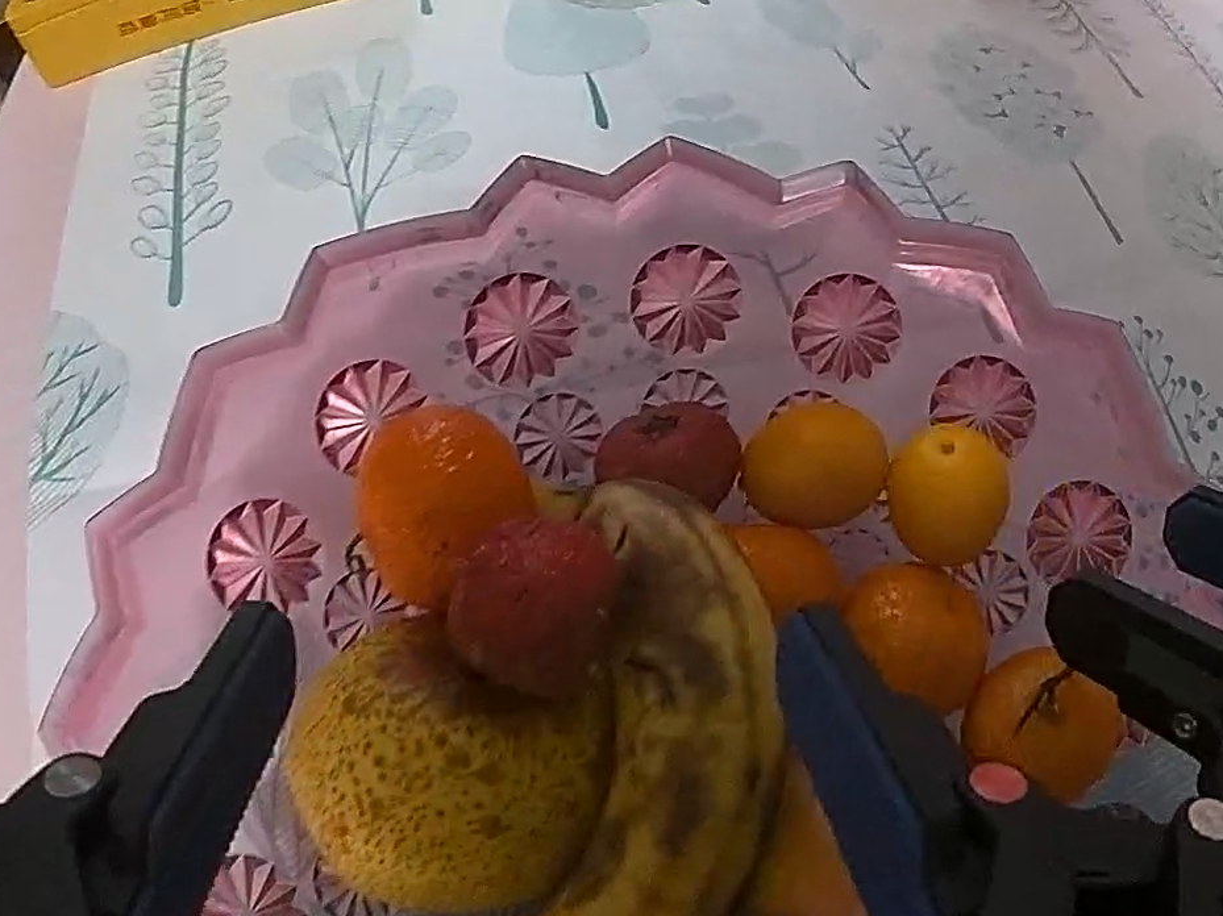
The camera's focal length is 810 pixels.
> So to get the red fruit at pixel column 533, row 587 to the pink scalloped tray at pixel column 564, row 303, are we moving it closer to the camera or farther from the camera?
farther
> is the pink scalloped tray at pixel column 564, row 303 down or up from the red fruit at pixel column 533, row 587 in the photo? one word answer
up
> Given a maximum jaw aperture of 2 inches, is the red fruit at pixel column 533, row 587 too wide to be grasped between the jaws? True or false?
false
